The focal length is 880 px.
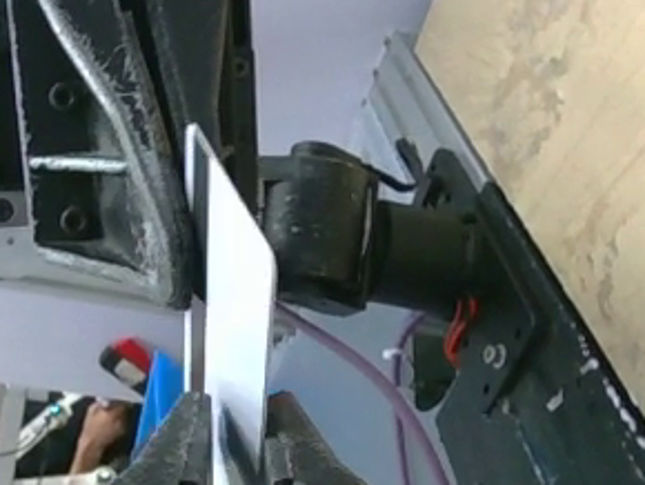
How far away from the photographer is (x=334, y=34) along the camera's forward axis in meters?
0.770

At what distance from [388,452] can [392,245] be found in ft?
0.588

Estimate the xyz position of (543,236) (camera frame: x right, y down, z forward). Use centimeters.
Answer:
(12.0, -0.2, 49.2)

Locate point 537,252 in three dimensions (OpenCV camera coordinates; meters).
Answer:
(0.117, 0.006, 0.493)

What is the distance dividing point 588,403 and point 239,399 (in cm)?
32.3

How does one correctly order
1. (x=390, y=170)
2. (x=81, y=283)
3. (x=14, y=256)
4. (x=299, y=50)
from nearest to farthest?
(x=14, y=256) < (x=390, y=170) < (x=299, y=50) < (x=81, y=283)

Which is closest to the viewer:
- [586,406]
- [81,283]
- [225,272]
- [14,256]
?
[225,272]

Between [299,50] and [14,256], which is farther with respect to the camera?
[299,50]

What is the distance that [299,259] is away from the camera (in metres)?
0.472

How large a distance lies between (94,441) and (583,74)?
1.551 m

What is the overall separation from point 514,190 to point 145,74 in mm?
384

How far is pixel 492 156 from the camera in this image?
0.571m

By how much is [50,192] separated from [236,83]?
56 mm

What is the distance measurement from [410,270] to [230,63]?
0.311m

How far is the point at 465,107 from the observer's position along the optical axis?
62.2cm

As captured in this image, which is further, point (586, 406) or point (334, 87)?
point (334, 87)

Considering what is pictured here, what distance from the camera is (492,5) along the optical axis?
24.01 inches

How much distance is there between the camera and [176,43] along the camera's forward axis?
186 millimetres

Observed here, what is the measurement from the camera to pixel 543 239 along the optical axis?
491 mm

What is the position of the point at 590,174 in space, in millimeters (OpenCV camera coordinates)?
(135, -34, 461)

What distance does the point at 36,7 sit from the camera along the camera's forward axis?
205 mm

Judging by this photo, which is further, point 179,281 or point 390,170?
point 390,170

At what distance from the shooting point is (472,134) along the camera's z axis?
0.602 metres
